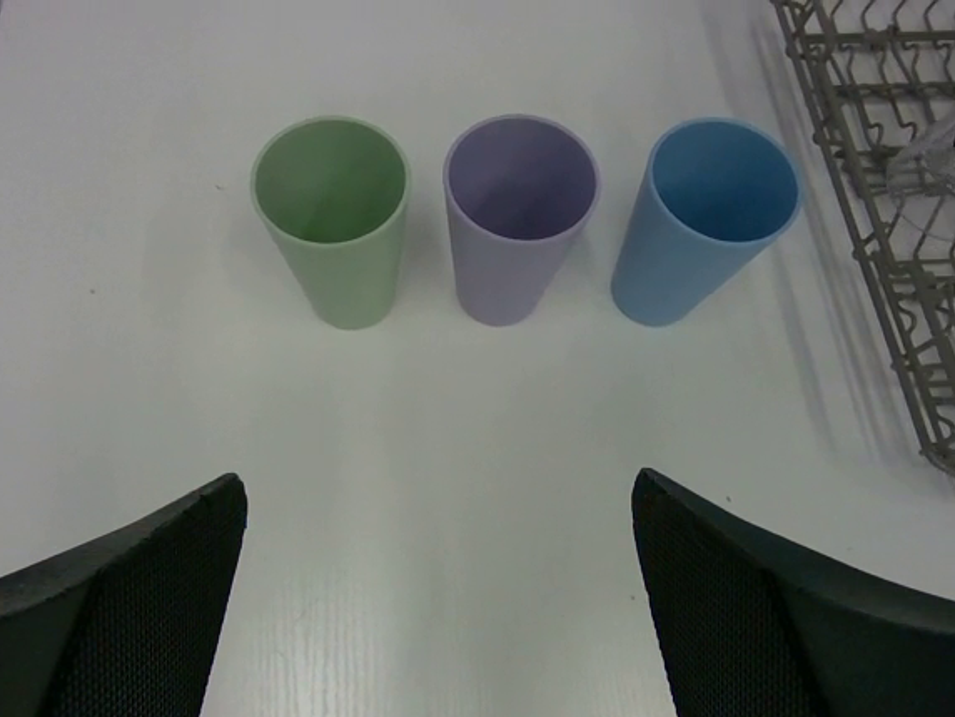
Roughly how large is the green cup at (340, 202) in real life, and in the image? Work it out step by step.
Actual size ≈ 11.9 cm
Endpoints: (295, 123), (394, 294)
Size in the image = sqrt((394 - 295)^2 + (294 - 123)^2) = 198 px
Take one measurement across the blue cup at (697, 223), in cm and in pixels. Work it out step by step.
Actual size ≈ 8.1 cm
Endpoints: (648, 166), (737, 270)
Size in the image = sqrt((737 - 648)^2 + (270 - 166)^2) = 137 px
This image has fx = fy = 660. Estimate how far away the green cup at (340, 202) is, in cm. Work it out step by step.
Depth = focal length * actual size / size in the image = 660 * 11.9 / 198 = 39.7 cm
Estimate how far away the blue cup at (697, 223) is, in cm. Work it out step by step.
Depth = focal length * actual size / size in the image = 660 * 8.1 / 137 = 39.0 cm
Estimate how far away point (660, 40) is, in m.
0.564
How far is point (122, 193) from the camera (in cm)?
50.1
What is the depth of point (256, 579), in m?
0.409
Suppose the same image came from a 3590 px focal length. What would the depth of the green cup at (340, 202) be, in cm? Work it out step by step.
Depth = focal length * actual size / size in the image = 3590 * 11.9 / 198 = 215.8 cm
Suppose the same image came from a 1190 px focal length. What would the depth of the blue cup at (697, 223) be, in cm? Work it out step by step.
Depth = focal length * actual size / size in the image = 1190 * 8.1 / 137 = 70.4 cm
